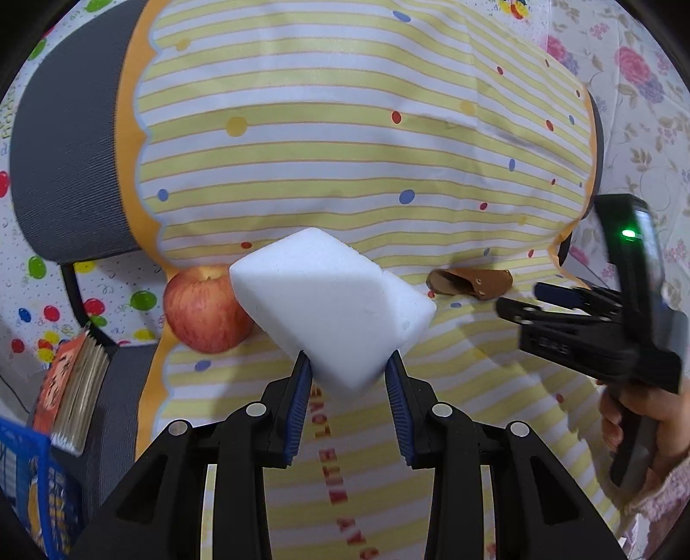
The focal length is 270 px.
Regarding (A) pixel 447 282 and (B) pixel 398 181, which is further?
(A) pixel 447 282

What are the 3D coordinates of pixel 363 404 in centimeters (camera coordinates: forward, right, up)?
(16.3, 1.1, -7.3)

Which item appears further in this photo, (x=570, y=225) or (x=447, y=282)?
(x=570, y=225)

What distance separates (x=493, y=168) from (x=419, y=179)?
0.090 metres

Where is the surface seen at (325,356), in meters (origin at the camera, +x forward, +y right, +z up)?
(0.099, -0.008, -0.024)

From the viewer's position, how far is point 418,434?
0.067 metres

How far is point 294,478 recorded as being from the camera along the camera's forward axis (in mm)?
125

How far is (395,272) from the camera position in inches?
10.43

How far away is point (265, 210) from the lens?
180mm

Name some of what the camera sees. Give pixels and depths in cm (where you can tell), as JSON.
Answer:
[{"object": "book", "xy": [73, 388]}, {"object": "blue basket", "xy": [30, 487]}, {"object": "white foam block", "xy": [328, 302], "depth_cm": 11.2}, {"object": "grey office chair", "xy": [65, 172]}, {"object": "red apple", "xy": [203, 310], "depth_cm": 16.8}]

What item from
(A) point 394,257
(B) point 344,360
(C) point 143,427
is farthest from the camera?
(A) point 394,257

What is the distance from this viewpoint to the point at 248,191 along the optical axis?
167 mm

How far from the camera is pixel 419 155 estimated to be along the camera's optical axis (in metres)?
0.181

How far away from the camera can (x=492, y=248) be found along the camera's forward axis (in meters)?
0.299

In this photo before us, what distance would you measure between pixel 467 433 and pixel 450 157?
0.207 meters

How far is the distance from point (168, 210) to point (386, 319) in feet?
0.564

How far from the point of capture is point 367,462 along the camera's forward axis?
13.2 cm

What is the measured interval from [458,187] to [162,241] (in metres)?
0.260
